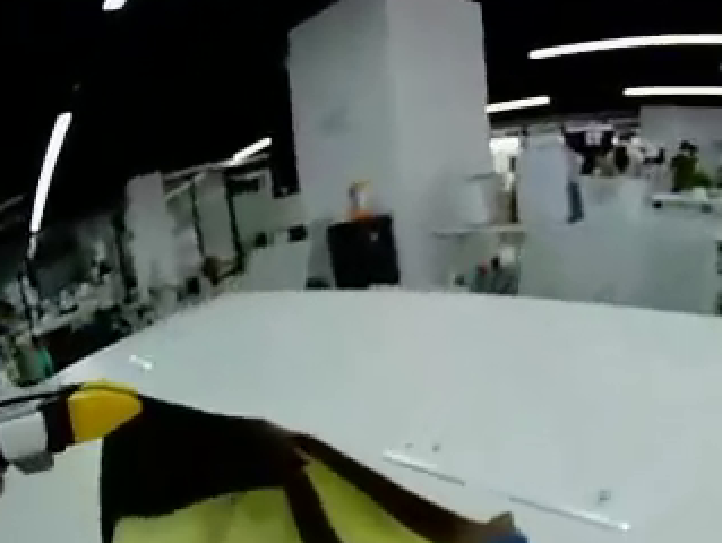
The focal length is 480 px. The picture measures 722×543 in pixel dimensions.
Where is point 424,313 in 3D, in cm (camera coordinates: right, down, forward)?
(14.3, 9.5, 107.6)

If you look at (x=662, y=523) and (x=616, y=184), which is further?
(x=616, y=184)

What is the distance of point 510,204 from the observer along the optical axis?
102.35 inches

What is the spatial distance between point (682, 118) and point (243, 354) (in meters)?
6.16

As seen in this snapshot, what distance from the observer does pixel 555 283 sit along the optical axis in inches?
40.56

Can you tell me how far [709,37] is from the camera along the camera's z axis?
135.11 inches

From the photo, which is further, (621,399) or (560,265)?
(560,265)

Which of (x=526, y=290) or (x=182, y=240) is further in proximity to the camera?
(x=182, y=240)

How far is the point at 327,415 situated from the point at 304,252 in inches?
46.43

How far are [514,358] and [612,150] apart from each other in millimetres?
4278

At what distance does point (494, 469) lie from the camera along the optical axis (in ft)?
1.42

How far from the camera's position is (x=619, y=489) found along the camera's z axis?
1.142 feet

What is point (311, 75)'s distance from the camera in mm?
3311

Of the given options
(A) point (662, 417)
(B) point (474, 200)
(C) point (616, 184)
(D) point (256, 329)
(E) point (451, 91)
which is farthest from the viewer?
(E) point (451, 91)

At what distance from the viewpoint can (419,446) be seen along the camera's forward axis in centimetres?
51.2

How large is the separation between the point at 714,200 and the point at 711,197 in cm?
11.1

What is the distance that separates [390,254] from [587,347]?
7.473 feet

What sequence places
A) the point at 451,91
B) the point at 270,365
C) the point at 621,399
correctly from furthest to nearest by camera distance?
1. the point at 451,91
2. the point at 270,365
3. the point at 621,399

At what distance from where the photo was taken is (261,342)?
1128 millimetres

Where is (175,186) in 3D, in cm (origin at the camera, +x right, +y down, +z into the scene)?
(-232.5, -113.7, 560.3)

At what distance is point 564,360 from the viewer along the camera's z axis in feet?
2.16

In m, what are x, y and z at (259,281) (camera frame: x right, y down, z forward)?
(-0.420, 0.024, 1.959)

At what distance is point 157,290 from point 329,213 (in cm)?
309.1
